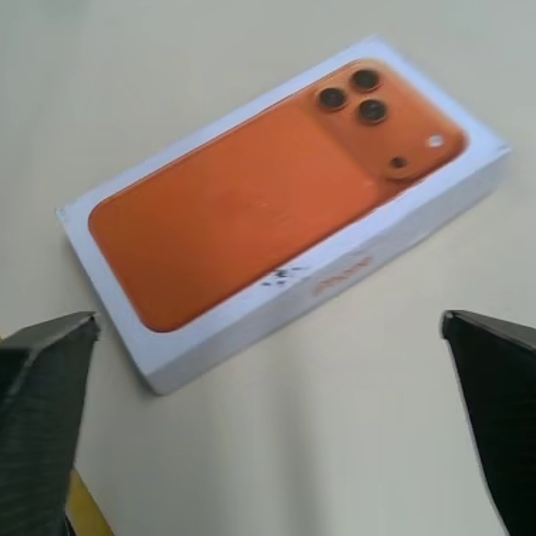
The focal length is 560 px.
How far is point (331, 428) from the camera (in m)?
0.198
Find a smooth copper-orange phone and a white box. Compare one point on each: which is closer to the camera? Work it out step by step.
Smooth copper-orange phone: pixel (239, 205), depth ≈ 21.8 cm
White box: pixel (169, 360), depth ≈ 19.3 cm
Depths: 19.3 < 21.8
Closer to the camera: white box
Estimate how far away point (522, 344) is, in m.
0.076
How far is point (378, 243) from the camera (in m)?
0.210
